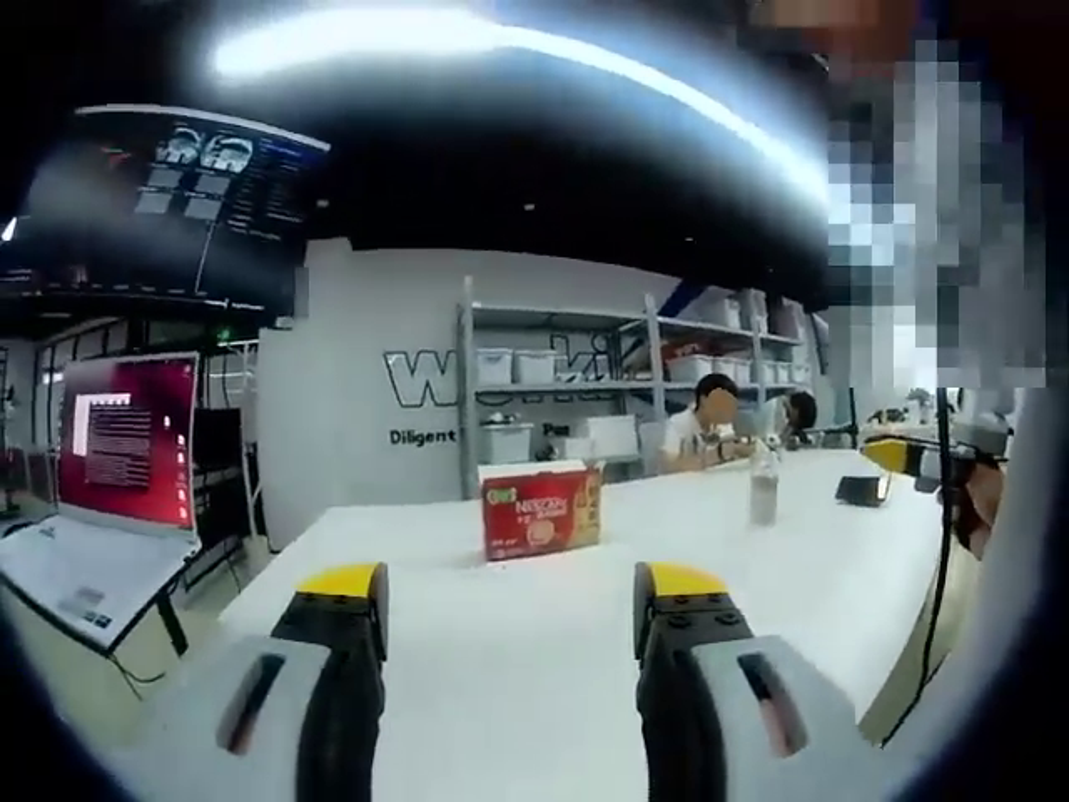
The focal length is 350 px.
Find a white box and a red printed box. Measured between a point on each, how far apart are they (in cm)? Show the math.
White box: at (531, 366), depth ~ 245.1 cm
Red printed box: at (540, 513), depth ~ 65.7 cm
Offset in the image plane ~ 47.4 cm
Depth offset = 245.1 - 65.7 = 179.4 cm
Distance = sqrt(offset in the image plane**2 + depth offset**2) = sqrt(47.4**2 + 179.4**2) = 185.6 cm
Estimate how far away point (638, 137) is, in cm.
164.9
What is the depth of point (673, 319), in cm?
279.1
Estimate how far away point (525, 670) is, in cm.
29.9
